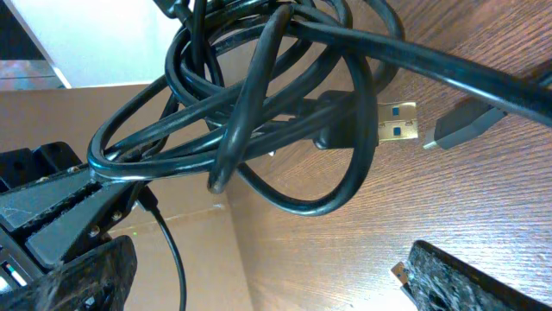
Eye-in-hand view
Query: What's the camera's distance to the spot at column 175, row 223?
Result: 75.0 centimeters
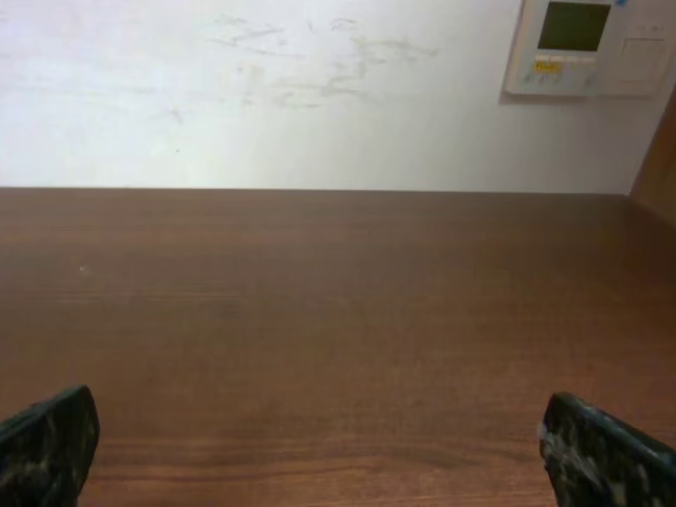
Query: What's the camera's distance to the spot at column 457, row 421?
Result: 30.9 centimeters
